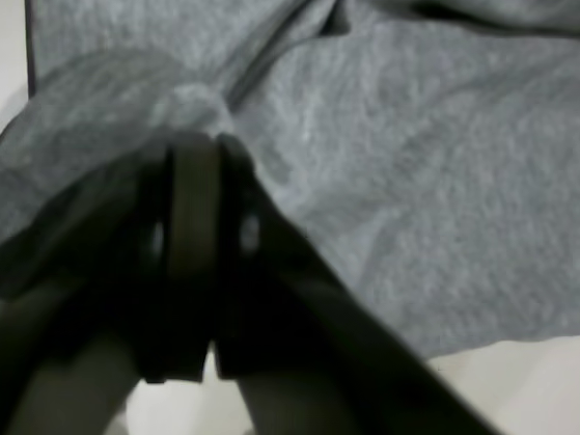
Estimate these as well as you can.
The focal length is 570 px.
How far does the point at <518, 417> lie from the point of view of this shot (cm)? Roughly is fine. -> About 24 centimetres.
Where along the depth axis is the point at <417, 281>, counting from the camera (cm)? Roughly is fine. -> Approximately 20 centimetres.
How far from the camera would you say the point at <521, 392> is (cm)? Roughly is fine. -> 24 centimetres or so.
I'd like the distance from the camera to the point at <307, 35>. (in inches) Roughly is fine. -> I'd say 7 inches.
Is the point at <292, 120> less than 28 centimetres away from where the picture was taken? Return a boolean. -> true
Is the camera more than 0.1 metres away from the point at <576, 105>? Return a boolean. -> true
